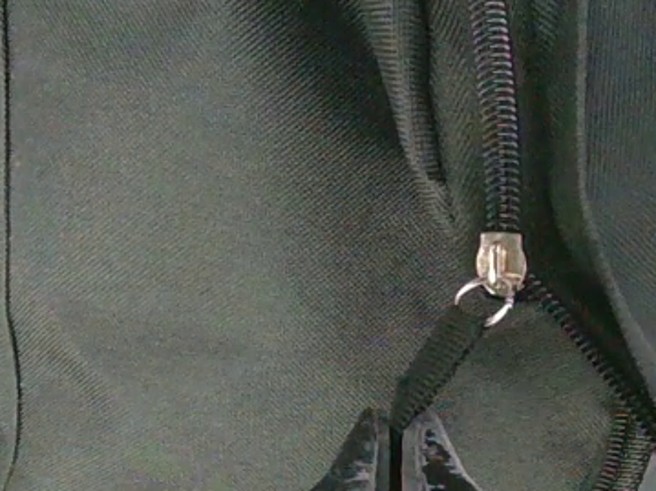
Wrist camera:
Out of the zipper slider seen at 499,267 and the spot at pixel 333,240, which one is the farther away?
The spot at pixel 333,240, by depth.
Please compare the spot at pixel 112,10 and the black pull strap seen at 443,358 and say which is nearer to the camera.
The black pull strap seen at 443,358 is closer to the camera.
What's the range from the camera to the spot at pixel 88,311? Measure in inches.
It's 7.8 inches away.
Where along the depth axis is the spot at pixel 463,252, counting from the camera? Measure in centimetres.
Around 15.3 centimetres.
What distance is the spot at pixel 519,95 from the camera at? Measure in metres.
Its depth is about 0.149 metres.
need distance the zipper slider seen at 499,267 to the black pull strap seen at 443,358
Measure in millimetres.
About 19 millimetres.
